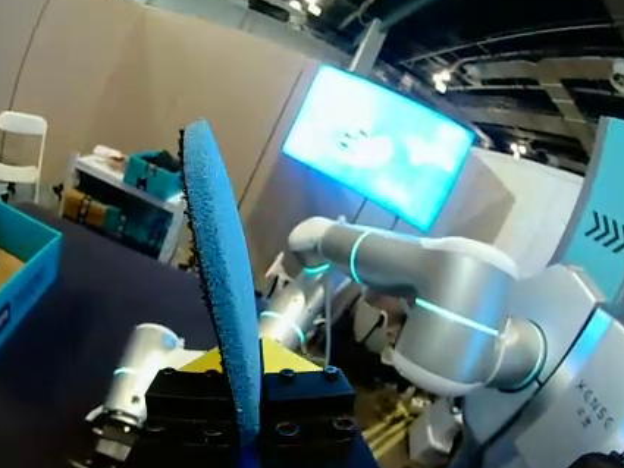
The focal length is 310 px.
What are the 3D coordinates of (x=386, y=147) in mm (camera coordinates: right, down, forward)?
(447, -491, 1724)

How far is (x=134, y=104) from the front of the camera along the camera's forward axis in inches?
80.46

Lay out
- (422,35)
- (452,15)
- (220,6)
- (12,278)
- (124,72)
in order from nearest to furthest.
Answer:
(12,278), (124,72), (452,15), (422,35), (220,6)

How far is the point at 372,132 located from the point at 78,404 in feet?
5.92

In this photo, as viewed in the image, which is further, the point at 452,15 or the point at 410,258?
the point at 452,15

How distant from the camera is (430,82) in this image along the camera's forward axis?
20.927 feet

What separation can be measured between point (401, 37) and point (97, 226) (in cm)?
635.1

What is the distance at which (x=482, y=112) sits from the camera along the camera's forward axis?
629.9cm

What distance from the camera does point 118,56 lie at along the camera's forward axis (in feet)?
6.32

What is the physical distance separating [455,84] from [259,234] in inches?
247.27

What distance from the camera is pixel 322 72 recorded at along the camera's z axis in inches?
69.68

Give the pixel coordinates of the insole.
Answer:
(222, 273)

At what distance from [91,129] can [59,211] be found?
0.79m

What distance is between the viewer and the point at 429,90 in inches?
258.49

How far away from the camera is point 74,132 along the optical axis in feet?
6.34

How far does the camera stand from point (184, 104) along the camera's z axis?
2.05 metres

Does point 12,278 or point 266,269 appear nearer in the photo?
point 12,278

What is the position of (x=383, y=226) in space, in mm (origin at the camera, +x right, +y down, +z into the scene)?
(482, -45, 2037)
